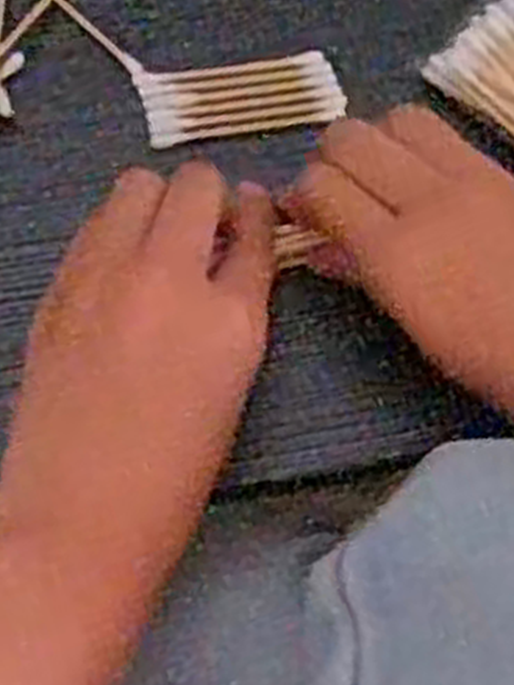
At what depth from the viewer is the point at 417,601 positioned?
29.3 centimetres

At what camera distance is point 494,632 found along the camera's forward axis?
0.282m

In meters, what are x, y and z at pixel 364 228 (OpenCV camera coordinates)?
(0.032, -0.034, 0.352)

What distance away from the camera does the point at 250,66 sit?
1.398 ft

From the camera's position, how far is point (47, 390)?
1.073 feet

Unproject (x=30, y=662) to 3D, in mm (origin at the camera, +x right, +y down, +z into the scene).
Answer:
(-57, 81, 303)

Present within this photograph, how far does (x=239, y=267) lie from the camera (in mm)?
350

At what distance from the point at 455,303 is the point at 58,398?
11.7cm

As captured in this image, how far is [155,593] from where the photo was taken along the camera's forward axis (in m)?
0.323

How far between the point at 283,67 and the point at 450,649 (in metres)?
0.227

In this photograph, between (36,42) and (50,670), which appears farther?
(36,42)

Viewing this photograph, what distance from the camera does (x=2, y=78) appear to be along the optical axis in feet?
1.368

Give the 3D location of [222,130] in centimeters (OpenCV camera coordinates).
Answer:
(-1.2, -7.5, 41.5)

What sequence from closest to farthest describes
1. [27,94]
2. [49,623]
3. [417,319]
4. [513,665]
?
[513,665], [49,623], [417,319], [27,94]

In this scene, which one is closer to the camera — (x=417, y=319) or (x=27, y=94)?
(x=417, y=319)

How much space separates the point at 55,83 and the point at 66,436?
0.503ft

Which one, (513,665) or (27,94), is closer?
(513,665)

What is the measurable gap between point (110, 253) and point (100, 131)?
9.2 centimetres

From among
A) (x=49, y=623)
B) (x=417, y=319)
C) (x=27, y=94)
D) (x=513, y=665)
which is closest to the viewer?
(x=513, y=665)

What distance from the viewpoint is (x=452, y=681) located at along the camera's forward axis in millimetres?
284

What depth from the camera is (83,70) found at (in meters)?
0.423

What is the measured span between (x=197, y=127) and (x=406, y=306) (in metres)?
0.113
